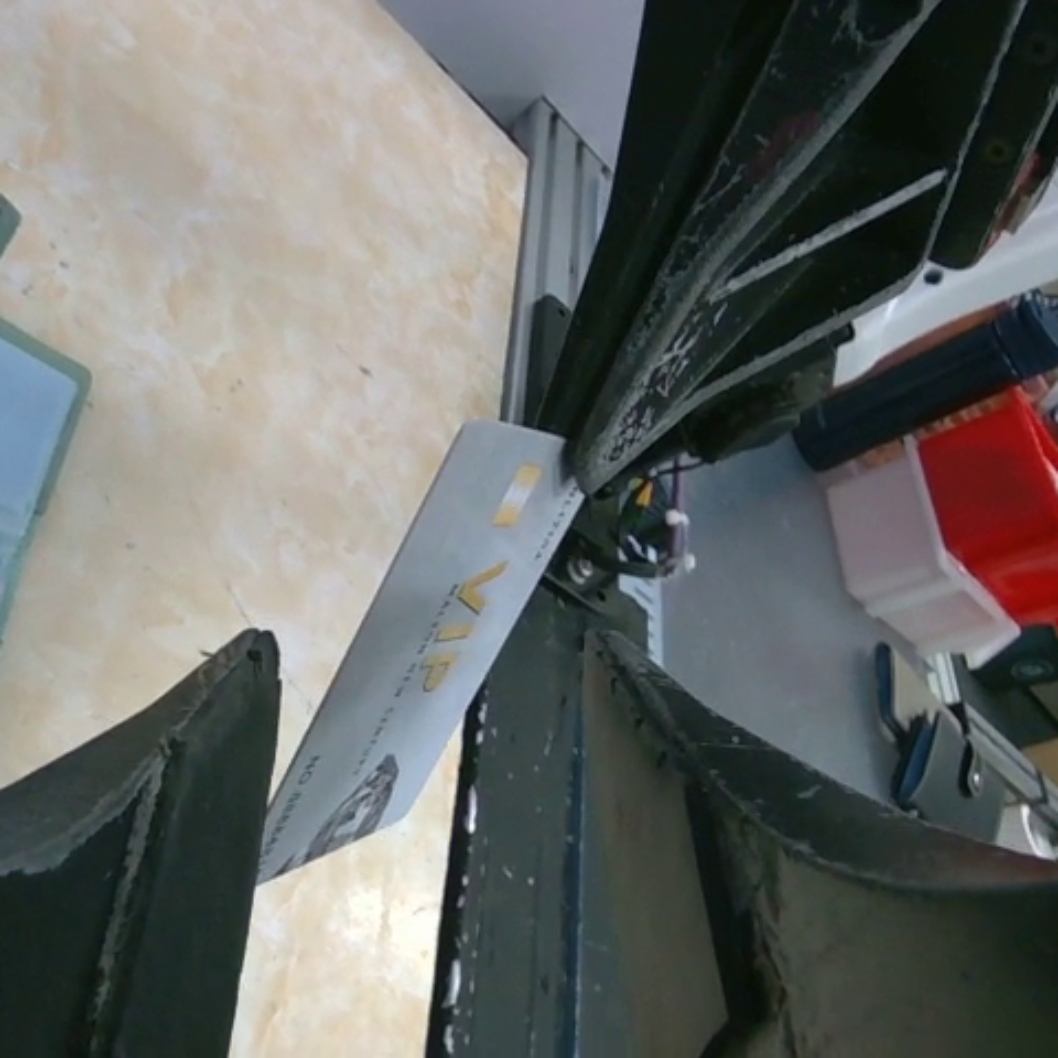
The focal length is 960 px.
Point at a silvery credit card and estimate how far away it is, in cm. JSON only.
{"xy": [499, 505], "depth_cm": 15.3}
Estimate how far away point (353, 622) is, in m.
0.370
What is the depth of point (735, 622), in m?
0.596
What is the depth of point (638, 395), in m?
0.154
